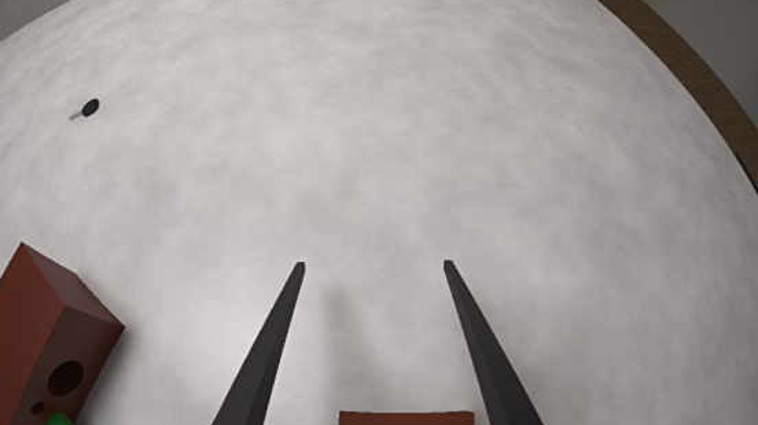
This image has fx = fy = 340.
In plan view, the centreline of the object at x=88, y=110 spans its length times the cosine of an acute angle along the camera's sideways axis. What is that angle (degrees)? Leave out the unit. 27
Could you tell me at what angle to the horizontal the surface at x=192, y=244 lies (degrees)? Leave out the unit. 0
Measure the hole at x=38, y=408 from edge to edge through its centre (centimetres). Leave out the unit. 1.2
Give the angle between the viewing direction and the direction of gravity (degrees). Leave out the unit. 27
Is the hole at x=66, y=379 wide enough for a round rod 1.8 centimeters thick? yes
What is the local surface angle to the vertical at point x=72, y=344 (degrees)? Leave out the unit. 0
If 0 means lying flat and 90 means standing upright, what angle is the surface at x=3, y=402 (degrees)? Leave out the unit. 0
